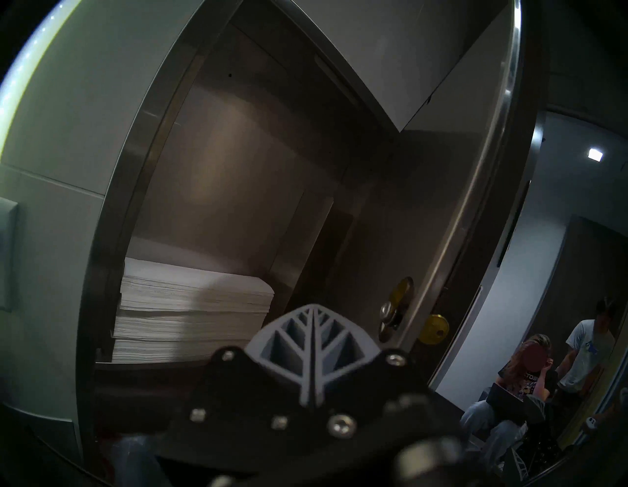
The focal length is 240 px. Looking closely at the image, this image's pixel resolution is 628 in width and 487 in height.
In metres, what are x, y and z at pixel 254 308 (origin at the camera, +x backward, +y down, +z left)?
(-0.410, 0.112, 0.102)

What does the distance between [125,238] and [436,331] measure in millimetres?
481

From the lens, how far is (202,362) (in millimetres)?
372

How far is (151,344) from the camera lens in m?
0.305

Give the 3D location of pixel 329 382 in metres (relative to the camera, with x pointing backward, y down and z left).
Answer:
(-0.070, 0.042, -0.005)

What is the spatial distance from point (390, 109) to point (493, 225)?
0.287m

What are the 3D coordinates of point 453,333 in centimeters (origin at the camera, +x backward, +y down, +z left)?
(-39.1, 15.5, -24.5)

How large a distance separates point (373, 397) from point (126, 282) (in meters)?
0.312

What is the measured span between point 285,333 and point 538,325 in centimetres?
254.5

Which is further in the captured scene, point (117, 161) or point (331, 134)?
point (331, 134)

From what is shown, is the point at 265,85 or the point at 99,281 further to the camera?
the point at 265,85

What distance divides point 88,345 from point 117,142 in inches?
9.22

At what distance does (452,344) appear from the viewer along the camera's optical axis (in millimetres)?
410

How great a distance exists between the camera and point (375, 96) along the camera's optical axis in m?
0.397

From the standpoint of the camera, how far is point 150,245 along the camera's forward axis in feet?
1.086

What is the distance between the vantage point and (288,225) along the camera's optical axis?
48.9 cm

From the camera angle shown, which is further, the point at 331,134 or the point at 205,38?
the point at 331,134

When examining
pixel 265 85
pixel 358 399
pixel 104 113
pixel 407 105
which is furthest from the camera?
pixel 407 105

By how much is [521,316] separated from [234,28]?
256.5 centimetres

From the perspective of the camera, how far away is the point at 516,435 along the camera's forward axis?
1121 millimetres

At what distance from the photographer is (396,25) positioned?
365 mm

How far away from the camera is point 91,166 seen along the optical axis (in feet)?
0.616

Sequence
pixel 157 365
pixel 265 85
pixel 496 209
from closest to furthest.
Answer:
1. pixel 157 365
2. pixel 265 85
3. pixel 496 209
